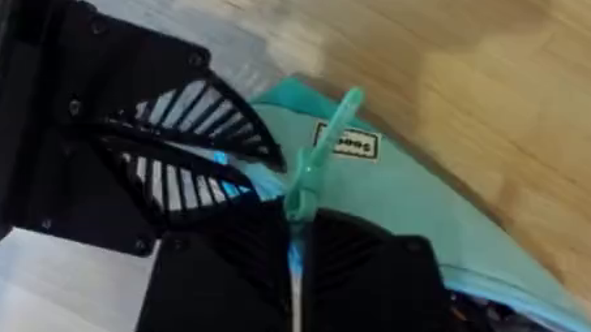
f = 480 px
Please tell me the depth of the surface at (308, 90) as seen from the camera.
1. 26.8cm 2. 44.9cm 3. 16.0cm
1
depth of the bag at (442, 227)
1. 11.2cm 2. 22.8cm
2
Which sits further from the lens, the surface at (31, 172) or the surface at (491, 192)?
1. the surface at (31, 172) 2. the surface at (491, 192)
2
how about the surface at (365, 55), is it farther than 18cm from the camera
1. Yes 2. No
1
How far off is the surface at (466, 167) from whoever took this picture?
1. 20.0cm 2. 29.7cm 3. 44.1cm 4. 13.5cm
2
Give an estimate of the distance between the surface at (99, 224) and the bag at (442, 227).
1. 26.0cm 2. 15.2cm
2
